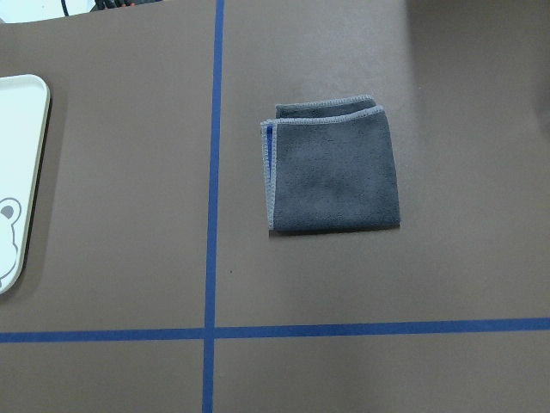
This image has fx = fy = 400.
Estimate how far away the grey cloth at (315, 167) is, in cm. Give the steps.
Actual span: about 12.6 cm
Opposite edges: (265, 172), (392, 160)
Span in pixels = sqrt((392 - 265)^2 + (172 - 160)^2) = 128 px
Depth = focal length * actual span / span in pixels = 400 * 12.6 / 128 = 39.4 cm
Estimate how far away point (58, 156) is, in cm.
45.8
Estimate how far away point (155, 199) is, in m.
0.423
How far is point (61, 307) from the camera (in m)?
0.406
